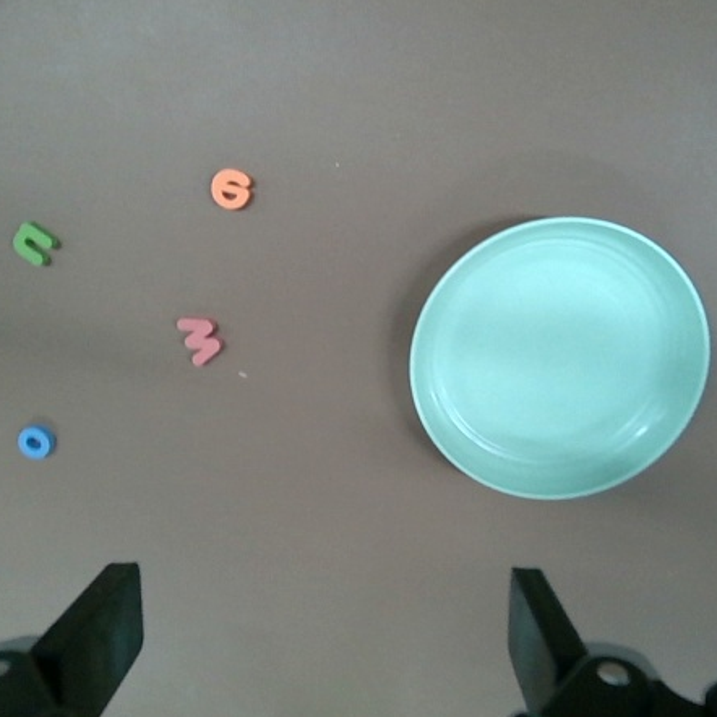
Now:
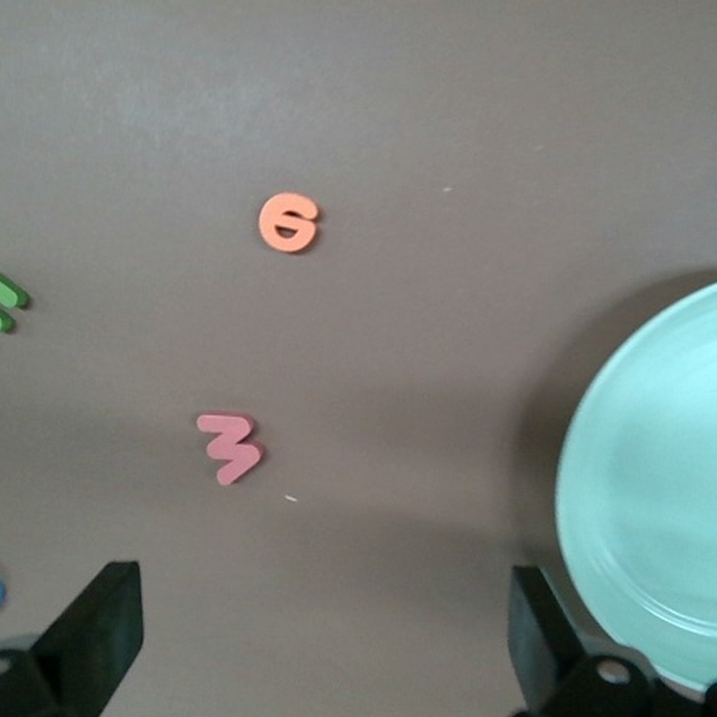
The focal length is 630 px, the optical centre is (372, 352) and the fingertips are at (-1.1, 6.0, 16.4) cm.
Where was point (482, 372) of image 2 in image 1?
[365, 289]
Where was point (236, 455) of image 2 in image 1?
[204, 345]
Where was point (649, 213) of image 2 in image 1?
[474, 179]
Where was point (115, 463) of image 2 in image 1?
[124, 352]
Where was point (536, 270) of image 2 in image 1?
[398, 219]
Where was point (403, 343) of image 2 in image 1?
[311, 269]
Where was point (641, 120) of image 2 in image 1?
[469, 114]
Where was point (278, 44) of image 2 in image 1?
[218, 63]
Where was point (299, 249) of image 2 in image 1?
[239, 207]
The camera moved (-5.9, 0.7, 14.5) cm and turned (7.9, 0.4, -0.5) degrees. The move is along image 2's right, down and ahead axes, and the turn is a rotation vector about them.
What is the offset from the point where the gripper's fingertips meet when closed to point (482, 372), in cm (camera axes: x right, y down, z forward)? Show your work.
Match in image 1: (365, 289)
Lens distortion: small
Corrected for the turn = (365, 289) rotated by (-7.9, -0.4, 0.5) degrees = (361, 376)
Parallax in x = 361 - 482 = -121 px
Pixels from centre = 361 - 372 = -11 px
Depth = (focal length * move right - pixels from centre * move ahead) / parallax = (630 * (-5.9) - (-11) * 14.5) / (-121) = (-3717 - (-159.5)) / (-121) = -3557.5 / (-121) = 29.4 cm
Right of the camera = (x - centre x) * depth / focal length = (482 - 372) * 29.4 / 630 = 5.1 cm
Down from the camera = (y - centre y) * depth / focal length = (372 - 352) * 29.4 / 630 = 0.9 cm
Offset = (right, down, depth) - fingertips = (5.1, 0.9, 29.4) - (-1.1, 6.0, 16.4) = (6.2, -5.1, 13.0) cm
Would closing now pinch that exact spot? no
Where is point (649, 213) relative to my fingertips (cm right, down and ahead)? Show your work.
Match in image 1: (474, 179)
Lens distortion: small
Corrected for the turn = (474, 179) rotated by (-7.9, -0.4, 0.5) degrees = (468, 271)
Parallax in x = 468 - 649 = -181 px
Pixels from centre = 468 - 372 = 96 px
Depth = (focal length * move right - pixels from centre * move ahead) / parallax = (630 * (-5.9) - 96 * 14.5) / (-181) = (-3717 - 1392) / (-181) = -5109 / (-181) = 28.2 cm
Right of the camera = (x - centre x) * depth / focal length = (649 - 372) * 28.2 / 630 = 12.4 cm
Down from the camera = (y - centre y) * depth / focal length = (213 - 352) * 28.2 / 630 = -6.2 cm
Offset = (right, down, depth) - fingertips = (12.4, -6.2, 28.2) - (-1.1, 6.0, 16.4) = (13.5, -12.2, 11.8) cm
Would closing now pinch that exact spot? no
